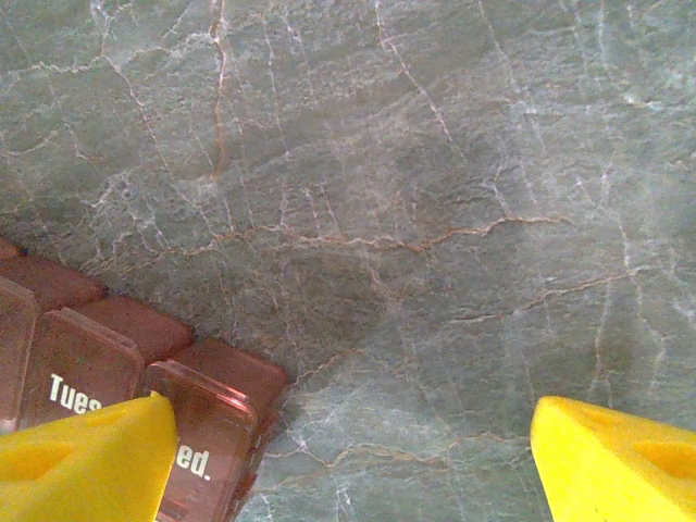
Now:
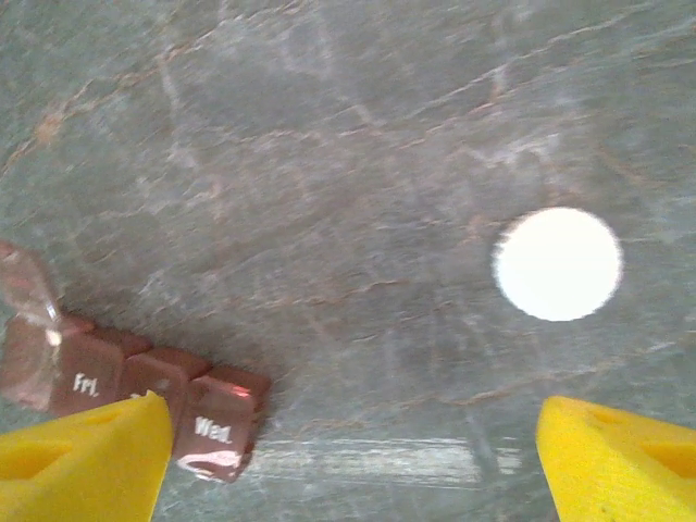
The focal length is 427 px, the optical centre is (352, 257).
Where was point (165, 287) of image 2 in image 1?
[133, 200]
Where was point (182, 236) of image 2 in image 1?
[161, 112]
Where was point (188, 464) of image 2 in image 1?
hidden
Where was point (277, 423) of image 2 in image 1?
[301, 440]
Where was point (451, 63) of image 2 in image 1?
out of view
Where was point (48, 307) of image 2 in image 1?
out of view
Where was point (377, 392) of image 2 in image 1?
[481, 414]
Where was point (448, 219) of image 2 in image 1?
[678, 99]
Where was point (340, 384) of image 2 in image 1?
[415, 392]
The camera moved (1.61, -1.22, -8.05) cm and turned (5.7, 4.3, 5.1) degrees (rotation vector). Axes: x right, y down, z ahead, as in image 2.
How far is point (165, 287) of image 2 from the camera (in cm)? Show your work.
In image 1: (133, 200)
Lens distortion: small
Corrected for the turn = (133, 200) rotated by (-5.7, -4.3, -5.1) degrees = (90, 263)
Parallax in x = 90 - 165 = -75 px
Pixels from centre = 90 - 352 = -262 px
Depth = (focal length * move right - pixels from centre * move ahead) / parallax = (427 * 1.61 - (-262) * (-8.05)) / (-75) = (687.47 - 2109.1) / (-75) = -1421.63 / (-75) = 19.0 cm
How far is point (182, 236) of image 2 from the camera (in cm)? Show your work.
In image 1: (161, 112)
Lens distortion: small
Corrected for the turn = (161, 112) rotated by (-5.7, -4.3, -5.1) degrees = (116, 172)
Parallax in x = 116 - 182 = -66 px
Pixels from centre = 116 - 352 = -236 px
Depth = (focal length * move right - pixels from centre * move ahead) / parallax = (427 * 1.61 - (-236) * (-8.05)) / (-66) = (687.47 - 1899.8) / (-66) = -1212.33 / (-66) = 18.4 cm
